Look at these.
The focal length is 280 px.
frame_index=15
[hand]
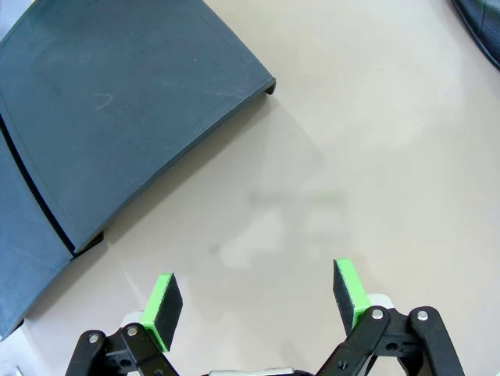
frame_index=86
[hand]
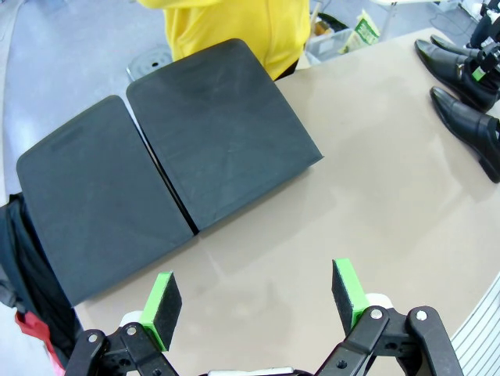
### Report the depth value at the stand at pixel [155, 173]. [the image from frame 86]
~15.0 inches

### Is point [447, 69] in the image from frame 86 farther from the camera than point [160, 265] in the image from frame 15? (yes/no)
yes

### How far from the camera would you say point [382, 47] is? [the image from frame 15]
~9.6 inches

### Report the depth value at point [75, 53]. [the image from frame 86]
~70.8 inches

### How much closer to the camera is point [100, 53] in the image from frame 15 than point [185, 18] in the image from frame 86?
11.4 inches

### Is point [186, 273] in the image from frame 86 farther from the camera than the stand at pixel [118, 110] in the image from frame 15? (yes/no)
yes

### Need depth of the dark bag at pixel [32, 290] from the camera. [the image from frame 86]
~24.5 inches

